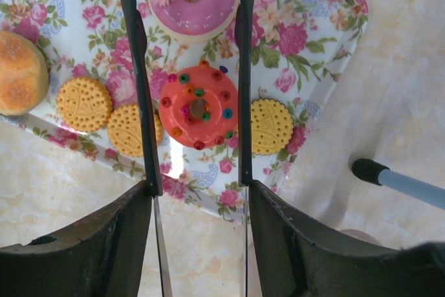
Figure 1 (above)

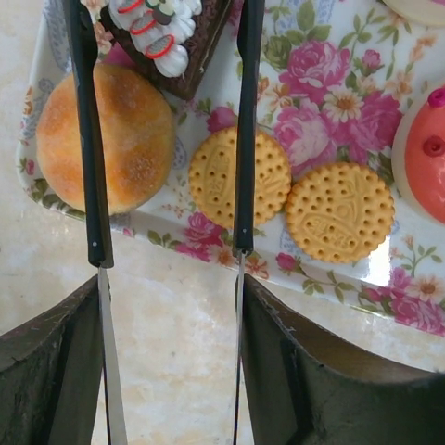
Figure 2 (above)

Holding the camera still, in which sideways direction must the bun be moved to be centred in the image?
Right.
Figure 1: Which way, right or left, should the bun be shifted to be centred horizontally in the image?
Right.
